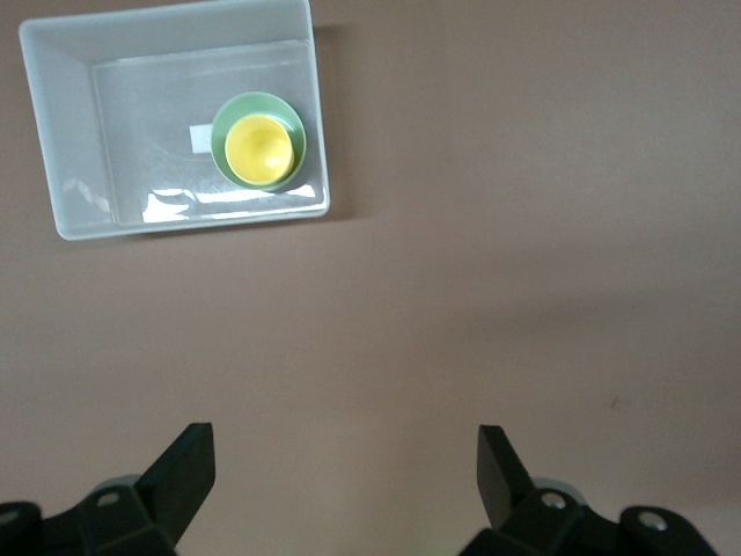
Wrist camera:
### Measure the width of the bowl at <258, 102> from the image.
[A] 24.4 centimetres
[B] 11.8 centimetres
[B] 11.8 centimetres

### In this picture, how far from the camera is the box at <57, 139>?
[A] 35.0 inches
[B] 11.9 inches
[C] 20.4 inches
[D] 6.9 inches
[C] 20.4 inches

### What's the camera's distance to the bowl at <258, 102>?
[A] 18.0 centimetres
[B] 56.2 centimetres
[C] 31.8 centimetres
[B] 56.2 centimetres

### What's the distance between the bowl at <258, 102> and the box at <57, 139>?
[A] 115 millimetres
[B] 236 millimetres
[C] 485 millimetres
[B] 236 millimetres

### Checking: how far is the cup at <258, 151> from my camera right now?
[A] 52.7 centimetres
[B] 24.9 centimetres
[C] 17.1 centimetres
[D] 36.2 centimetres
[A] 52.7 centimetres

